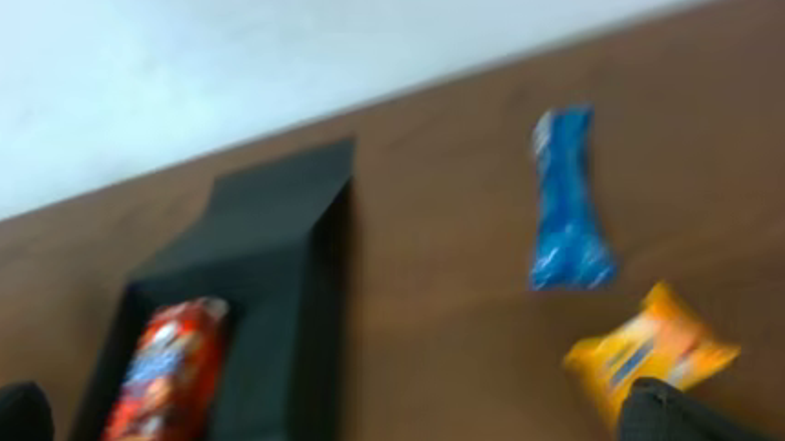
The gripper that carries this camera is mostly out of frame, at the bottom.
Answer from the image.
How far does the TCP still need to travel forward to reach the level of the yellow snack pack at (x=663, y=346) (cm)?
approximately 24.6 centimetres
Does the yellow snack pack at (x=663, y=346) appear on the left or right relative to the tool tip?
right
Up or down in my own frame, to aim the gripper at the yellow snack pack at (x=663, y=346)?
down
